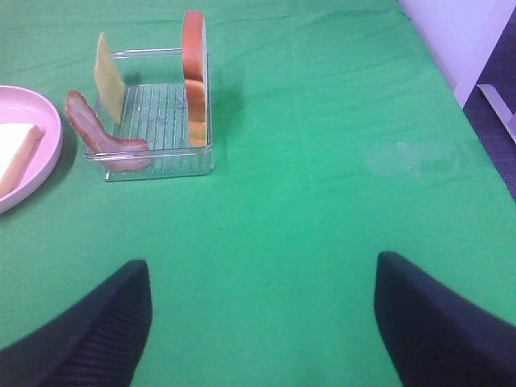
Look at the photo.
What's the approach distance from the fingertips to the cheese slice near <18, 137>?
~14.0 inches

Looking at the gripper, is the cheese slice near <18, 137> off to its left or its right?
left

